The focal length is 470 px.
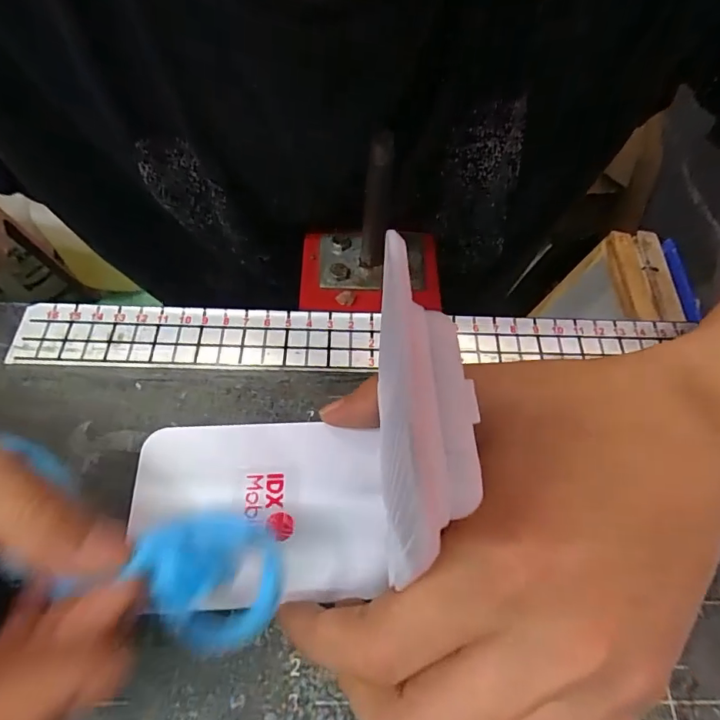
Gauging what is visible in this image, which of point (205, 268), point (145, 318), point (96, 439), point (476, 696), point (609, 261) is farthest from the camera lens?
point (609, 261)

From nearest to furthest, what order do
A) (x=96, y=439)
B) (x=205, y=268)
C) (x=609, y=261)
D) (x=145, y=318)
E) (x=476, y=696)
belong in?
(x=476, y=696) → (x=96, y=439) → (x=145, y=318) → (x=205, y=268) → (x=609, y=261)

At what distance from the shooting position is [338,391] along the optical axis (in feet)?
0.691

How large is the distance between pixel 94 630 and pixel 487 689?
0.096 metres

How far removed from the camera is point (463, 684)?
0.113 m

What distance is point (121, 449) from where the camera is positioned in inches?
7.62

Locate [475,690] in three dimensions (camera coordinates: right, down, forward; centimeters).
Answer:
(2.7, 7.9, 11.2)

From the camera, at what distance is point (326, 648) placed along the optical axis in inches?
5.01

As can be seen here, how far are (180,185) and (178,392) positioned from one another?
10.8cm

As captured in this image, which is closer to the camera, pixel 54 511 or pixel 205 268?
pixel 54 511

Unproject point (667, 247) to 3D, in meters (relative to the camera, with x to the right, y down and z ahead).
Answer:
(0.517, -0.190, 0.792)

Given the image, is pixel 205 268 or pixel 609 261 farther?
pixel 609 261

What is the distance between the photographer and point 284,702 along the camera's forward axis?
0.509 feet

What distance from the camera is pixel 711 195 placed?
2.347 feet

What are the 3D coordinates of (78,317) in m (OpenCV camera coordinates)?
(-0.132, -0.020, 0.222)

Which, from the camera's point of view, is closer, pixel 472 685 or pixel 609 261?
pixel 472 685

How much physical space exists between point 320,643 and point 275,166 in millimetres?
283

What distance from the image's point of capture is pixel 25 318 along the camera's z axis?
0.717ft

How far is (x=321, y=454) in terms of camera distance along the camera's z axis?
0.185m

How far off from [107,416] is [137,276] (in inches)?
5.43

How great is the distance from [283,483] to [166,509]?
0.144 feet

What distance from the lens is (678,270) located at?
2.485ft

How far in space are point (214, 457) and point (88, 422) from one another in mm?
58
